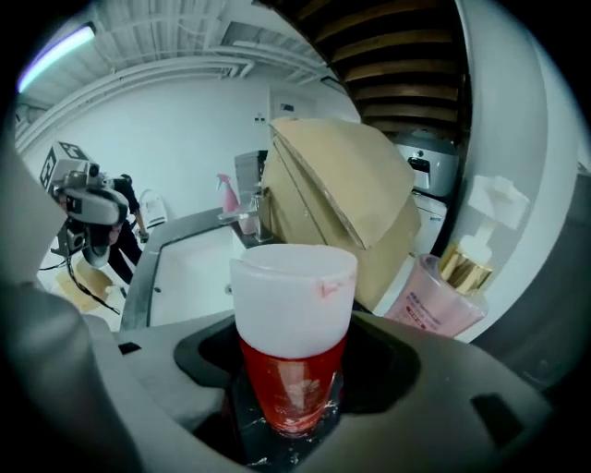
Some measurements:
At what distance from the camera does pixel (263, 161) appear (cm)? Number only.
69.9

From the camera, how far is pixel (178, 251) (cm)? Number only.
46.6

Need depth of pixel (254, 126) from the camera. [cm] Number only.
190.9

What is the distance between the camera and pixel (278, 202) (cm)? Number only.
37.0

